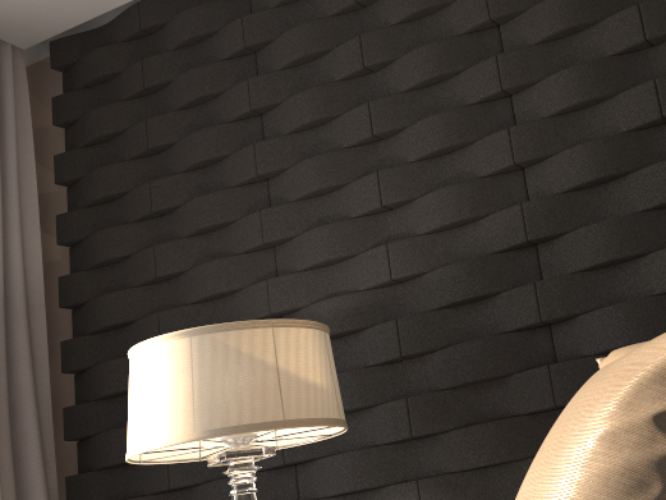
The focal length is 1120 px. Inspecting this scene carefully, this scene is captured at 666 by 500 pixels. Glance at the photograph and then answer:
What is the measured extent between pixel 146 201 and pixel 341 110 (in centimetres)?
72

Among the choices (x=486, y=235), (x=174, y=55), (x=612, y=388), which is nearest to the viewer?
(x=612, y=388)

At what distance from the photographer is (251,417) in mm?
2327

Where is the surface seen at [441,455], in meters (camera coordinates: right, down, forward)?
(0.27, 0.50, 2.81)

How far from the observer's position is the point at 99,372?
11.5ft

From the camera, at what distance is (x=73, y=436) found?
353cm

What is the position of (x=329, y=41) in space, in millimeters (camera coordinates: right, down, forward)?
(-12, -586, 3178)

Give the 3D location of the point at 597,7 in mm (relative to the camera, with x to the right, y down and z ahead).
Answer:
(646, -597, 2681)

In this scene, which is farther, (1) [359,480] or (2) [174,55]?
(2) [174,55]

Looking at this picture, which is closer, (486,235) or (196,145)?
(486,235)

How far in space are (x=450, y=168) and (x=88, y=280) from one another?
1.29 meters

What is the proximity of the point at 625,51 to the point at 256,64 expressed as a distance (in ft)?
3.90

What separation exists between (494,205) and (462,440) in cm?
58

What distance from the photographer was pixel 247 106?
3.31 metres

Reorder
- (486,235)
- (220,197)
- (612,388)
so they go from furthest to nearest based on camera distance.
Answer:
(220,197), (486,235), (612,388)

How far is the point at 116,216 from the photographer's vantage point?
361 cm

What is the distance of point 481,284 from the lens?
2768 millimetres

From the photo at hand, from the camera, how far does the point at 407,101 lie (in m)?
3.00

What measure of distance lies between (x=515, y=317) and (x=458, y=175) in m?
0.42

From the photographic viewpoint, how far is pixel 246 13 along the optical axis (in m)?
3.42

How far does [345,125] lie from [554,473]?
1.80 m

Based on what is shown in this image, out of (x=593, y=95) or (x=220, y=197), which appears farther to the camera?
(x=220, y=197)

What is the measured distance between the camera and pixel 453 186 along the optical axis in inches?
112
